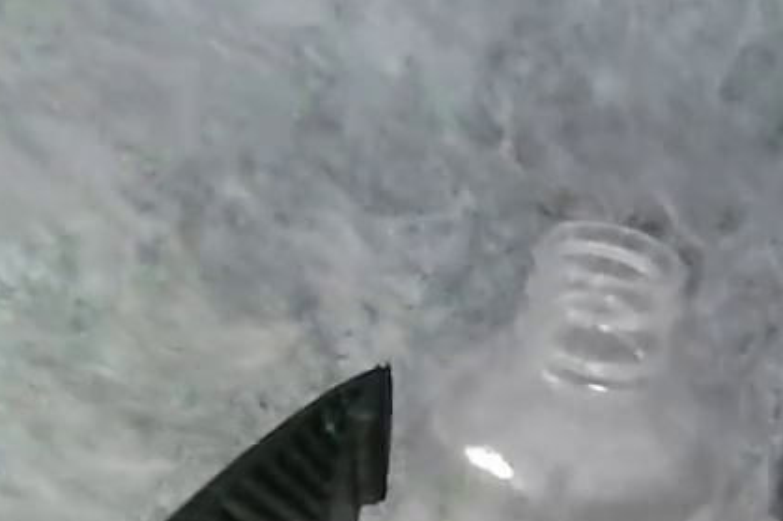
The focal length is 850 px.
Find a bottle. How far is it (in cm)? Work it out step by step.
Location: (557, 499)
Opposite edges: (410, 457), (712, 499)
Span in pixels = sqrt((712 - 410)^2 + (499 - 457)^2) = 305 px
Physical span: about 5.3 cm
Distance = focal length * physical span / span in pixels = 850 * 5.3 / 305 = 14.8 cm
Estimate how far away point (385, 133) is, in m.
0.124
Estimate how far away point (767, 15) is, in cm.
11.6
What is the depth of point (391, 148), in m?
0.125
